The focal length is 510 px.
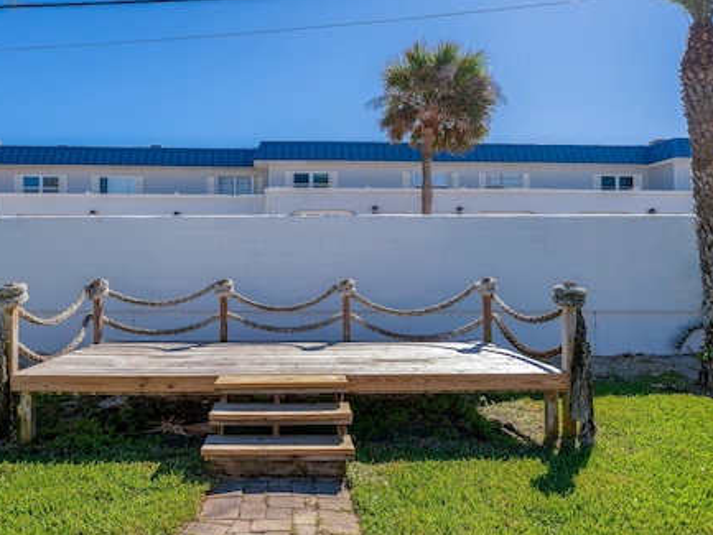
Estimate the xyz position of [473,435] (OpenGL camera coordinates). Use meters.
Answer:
(1.11, -1.64, -5.22)

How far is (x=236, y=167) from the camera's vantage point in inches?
750

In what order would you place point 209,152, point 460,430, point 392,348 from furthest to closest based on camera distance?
point 209,152 → point 392,348 → point 460,430

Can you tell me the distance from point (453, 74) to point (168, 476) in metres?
14.3

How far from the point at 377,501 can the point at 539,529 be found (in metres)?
1.00

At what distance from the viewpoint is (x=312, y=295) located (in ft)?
26.3

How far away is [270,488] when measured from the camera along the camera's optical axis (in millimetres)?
3795

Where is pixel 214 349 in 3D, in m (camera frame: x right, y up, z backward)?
(-1.81, -1.04, -6.33)

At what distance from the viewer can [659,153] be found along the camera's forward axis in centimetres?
2018

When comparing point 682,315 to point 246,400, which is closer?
point 246,400

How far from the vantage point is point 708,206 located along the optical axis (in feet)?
24.1

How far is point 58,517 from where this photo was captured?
3073mm

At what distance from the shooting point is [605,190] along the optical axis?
1875 centimetres

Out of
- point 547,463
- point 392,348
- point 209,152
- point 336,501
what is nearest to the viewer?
point 336,501

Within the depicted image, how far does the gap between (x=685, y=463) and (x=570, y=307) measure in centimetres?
149

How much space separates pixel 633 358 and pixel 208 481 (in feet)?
23.6

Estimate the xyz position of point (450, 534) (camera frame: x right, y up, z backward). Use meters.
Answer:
(0.54, -1.59, -3.19)

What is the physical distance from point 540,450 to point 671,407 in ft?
7.66

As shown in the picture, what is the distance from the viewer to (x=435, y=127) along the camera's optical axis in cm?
1578

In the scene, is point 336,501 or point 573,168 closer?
point 336,501

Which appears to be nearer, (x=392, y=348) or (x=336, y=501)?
(x=336, y=501)

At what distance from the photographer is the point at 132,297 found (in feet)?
25.2

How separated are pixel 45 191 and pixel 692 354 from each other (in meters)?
19.3
